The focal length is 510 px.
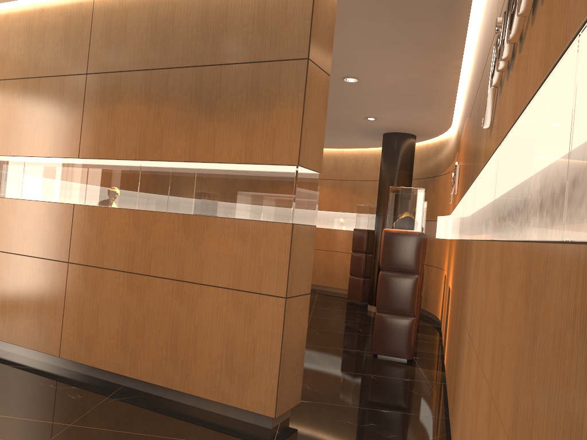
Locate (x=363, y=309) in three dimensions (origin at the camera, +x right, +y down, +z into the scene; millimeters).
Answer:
(1309, 1672, 9476)

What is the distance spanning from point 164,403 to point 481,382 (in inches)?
104

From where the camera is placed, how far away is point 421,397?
180 inches

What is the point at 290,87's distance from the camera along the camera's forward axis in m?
3.57

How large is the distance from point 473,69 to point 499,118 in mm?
3050

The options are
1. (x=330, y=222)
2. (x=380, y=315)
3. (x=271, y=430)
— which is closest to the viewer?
(x=271, y=430)

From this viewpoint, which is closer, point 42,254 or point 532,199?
point 532,199

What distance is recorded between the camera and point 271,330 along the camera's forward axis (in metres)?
3.54

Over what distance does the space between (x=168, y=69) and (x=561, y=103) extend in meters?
3.51

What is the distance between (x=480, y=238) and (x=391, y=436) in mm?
1757

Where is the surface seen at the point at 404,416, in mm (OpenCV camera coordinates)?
(886, 1568, 4060)

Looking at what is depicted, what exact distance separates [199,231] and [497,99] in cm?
232

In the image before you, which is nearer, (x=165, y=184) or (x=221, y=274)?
(x=221, y=274)

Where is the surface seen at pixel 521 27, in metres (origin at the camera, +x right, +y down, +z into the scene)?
(0.74, -0.62, 1.65)

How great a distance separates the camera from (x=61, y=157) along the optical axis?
15.0 ft

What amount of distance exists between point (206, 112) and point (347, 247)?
8.09m

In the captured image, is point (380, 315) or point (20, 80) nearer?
point (20, 80)

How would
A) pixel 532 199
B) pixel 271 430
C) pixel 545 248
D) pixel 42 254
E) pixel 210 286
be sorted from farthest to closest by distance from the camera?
1. pixel 42 254
2. pixel 210 286
3. pixel 271 430
4. pixel 532 199
5. pixel 545 248

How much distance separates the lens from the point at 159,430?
337 centimetres

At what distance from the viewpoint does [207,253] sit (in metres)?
3.81

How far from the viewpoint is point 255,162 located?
3662 millimetres

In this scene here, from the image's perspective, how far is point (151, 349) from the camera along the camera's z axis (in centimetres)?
399

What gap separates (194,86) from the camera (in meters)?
3.94
